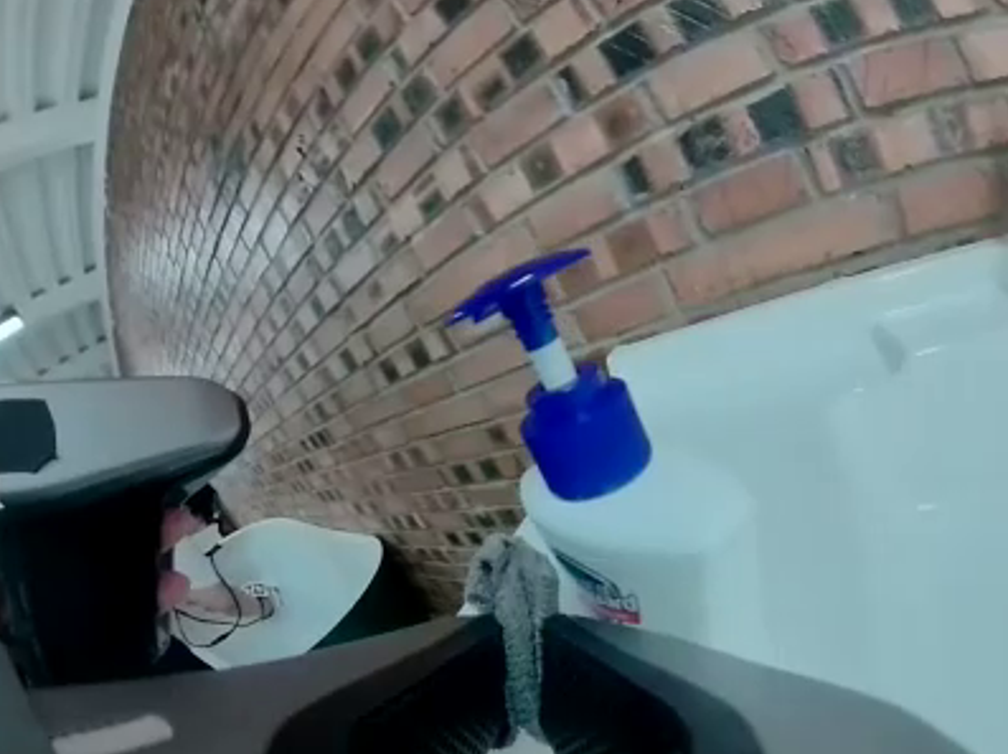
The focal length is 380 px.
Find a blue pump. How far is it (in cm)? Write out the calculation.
Pixel: (582, 435)
Opposite edges: (511, 270), (587, 499)
Size in pixels = √((587 − 511)² + (499 − 270)²) = 241 px
Real size ≈ 5.3 cm
Depth = focal length × real size / size in pixels = 380 × 5.3 / 241 = 8.4 cm
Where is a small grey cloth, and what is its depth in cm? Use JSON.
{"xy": [511, 575], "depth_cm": 10.8}
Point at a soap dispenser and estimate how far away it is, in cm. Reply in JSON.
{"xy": [646, 524], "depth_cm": 7.8}
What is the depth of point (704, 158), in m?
0.301
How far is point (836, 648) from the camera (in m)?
0.124
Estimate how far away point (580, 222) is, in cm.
39.1
